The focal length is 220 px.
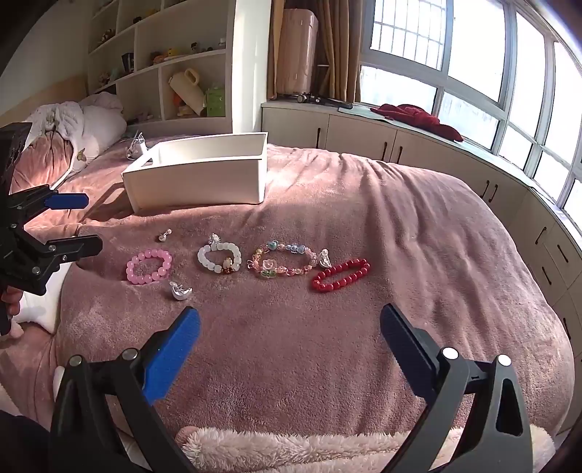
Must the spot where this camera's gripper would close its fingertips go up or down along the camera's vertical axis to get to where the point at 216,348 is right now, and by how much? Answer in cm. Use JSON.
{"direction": "down", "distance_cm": 6.5}

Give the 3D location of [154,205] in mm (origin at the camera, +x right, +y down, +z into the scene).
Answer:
(-288, -76, 405)

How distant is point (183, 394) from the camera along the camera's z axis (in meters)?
0.144

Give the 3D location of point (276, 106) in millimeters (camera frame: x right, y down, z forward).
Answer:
(-76, -701, 1009)

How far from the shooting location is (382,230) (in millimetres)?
344

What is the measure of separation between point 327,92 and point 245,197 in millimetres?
1208

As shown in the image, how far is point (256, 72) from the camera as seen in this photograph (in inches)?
32.91

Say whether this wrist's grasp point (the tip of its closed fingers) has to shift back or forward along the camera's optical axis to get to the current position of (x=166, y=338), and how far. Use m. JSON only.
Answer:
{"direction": "back", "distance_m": 0.053}

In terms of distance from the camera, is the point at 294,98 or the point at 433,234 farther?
the point at 294,98

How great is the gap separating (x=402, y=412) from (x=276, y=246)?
10.31 inches

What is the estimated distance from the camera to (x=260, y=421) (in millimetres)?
135

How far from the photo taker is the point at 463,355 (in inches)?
6.90

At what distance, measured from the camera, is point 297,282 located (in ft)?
0.925

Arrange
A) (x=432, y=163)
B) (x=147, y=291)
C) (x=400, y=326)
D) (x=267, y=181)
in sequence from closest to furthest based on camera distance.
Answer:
(x=400, y=326)
(x=147, y=291)
(x=267, y=181)
(x=432, y=163)

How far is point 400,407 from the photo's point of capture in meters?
0.140

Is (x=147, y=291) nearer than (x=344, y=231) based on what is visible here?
Yes

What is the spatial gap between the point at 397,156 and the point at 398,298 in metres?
1.021

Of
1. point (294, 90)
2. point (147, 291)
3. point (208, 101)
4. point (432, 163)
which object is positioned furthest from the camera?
point (294, 90)

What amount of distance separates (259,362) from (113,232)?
367 mm

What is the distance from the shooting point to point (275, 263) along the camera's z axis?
0.297 meters

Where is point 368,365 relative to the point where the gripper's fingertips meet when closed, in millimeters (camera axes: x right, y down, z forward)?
(70, 78, 47)

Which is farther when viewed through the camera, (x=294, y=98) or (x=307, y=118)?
(x=294, y=98)

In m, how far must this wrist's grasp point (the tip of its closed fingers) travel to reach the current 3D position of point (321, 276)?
0.167

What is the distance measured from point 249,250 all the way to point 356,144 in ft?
3.200

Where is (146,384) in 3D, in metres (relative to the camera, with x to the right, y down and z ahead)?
(-0.050, 0.049, 0.053)

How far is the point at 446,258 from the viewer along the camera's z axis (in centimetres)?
30.8

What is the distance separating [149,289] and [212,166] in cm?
22.8
